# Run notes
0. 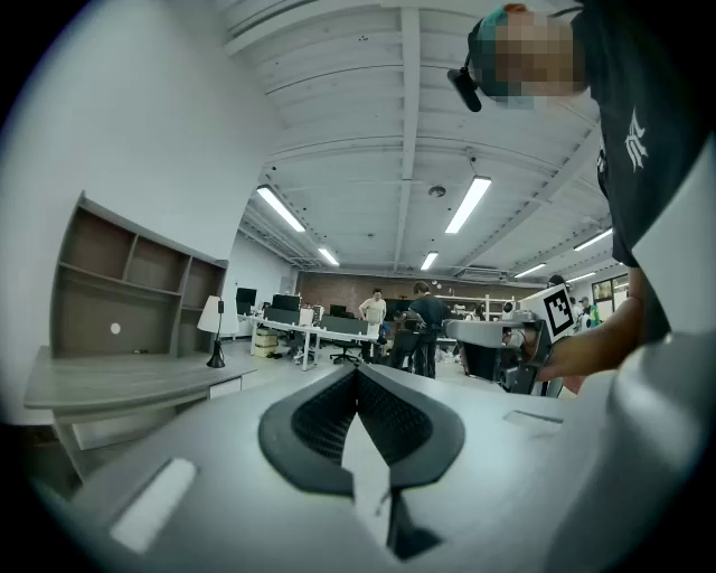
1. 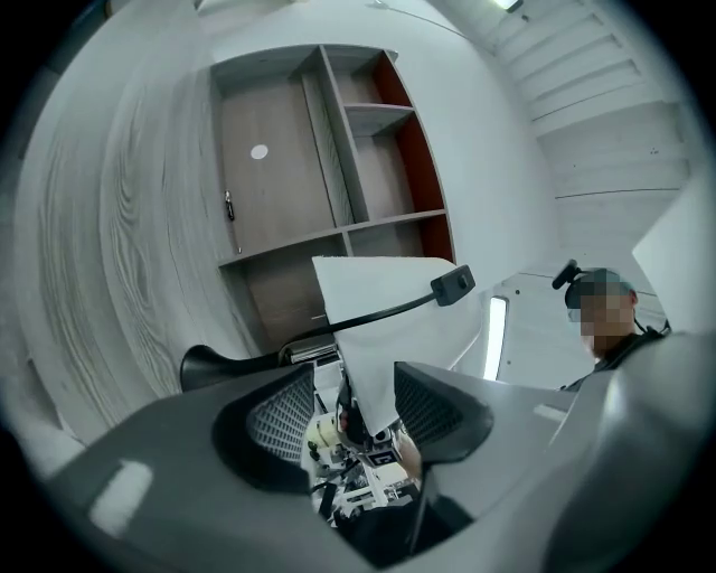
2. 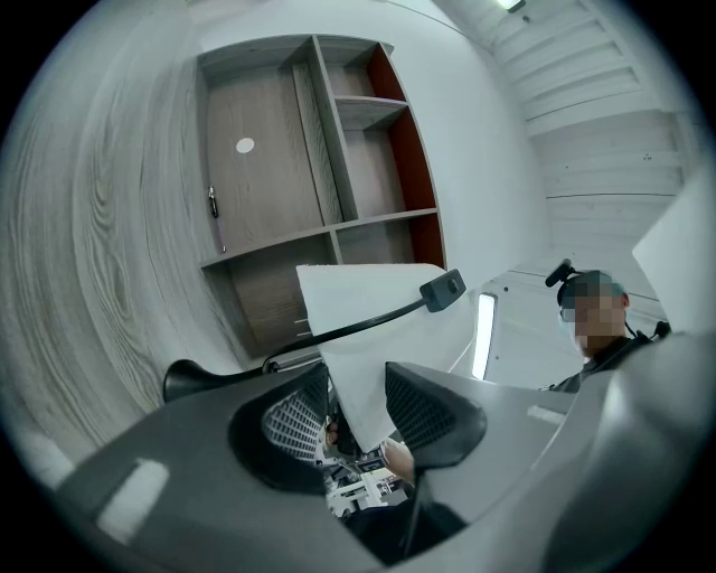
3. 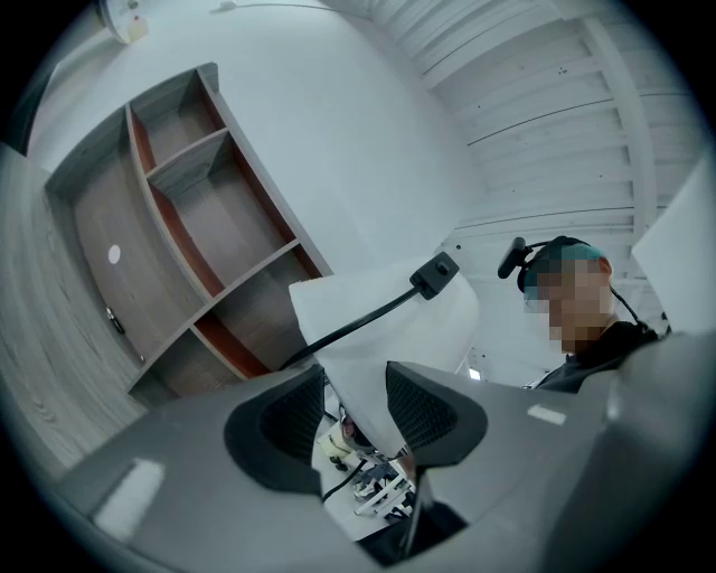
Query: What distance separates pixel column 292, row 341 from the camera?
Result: 46 cm
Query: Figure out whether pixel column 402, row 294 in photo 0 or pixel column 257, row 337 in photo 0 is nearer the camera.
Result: Pixel column 257, row 337 in photo 0
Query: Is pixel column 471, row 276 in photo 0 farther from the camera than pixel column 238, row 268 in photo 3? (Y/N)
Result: Y
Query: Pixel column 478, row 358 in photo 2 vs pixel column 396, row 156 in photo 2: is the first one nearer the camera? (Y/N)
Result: N
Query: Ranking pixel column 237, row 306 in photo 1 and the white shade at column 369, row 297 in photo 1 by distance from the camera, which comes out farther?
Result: Pixel column 237, row 306 in photo 1
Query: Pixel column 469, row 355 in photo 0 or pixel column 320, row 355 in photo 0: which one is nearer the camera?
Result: Pixel column 469, row 355 in photo 0
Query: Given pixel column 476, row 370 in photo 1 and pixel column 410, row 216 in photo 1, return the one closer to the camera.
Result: Pixel column 410, row 216 in photo 1
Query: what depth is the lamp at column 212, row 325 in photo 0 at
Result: 64 cm
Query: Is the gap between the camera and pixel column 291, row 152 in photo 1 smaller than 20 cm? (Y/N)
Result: N
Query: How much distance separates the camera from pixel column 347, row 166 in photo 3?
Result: 51 cm
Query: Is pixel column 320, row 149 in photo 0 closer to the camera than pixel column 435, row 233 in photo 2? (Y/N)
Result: N
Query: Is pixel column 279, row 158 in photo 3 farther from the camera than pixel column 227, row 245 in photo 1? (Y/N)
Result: Y
